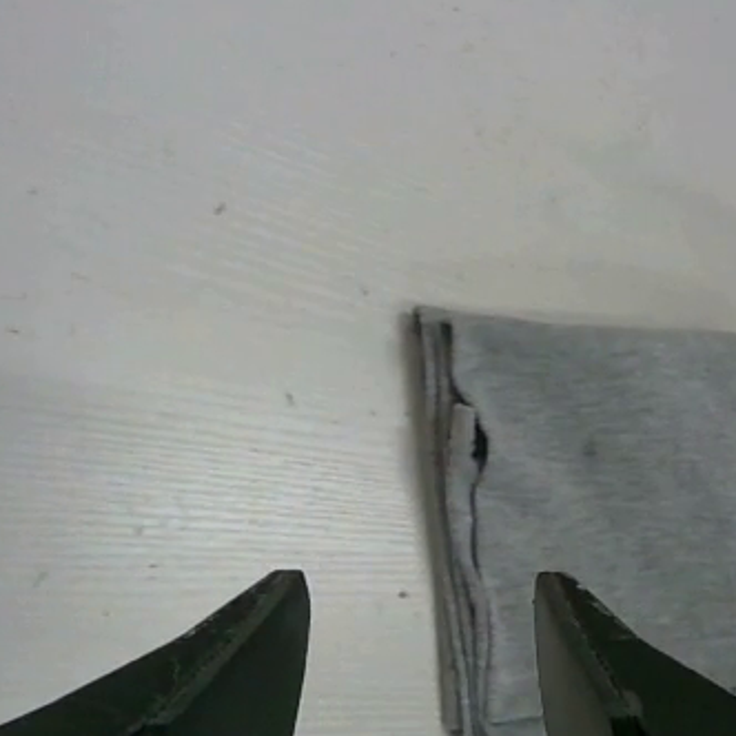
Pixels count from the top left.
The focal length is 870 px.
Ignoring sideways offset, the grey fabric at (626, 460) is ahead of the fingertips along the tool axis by 15.3 cm.
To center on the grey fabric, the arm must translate right.
